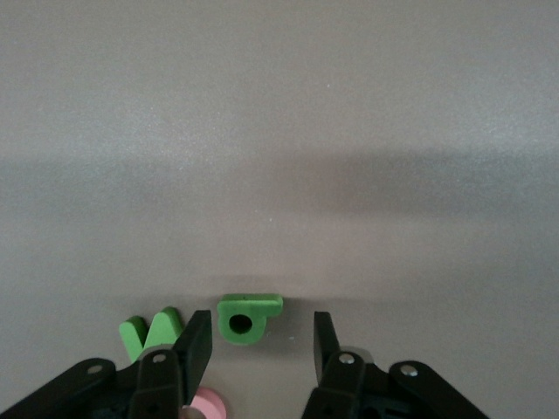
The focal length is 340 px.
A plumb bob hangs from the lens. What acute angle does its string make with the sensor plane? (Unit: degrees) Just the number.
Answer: 81
